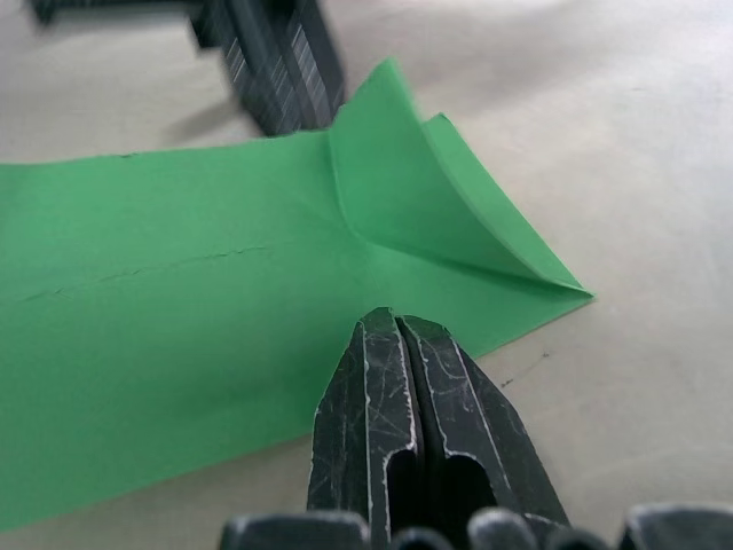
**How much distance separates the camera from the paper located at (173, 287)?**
11.2 centimetres.

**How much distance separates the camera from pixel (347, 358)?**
7.6 centimetres.

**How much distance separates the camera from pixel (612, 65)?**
16.1 centimetres.

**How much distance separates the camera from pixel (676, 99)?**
14.7 centimetres.

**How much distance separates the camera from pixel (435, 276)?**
11.6 centimetres.

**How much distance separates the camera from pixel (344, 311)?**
10.9 centimetres.

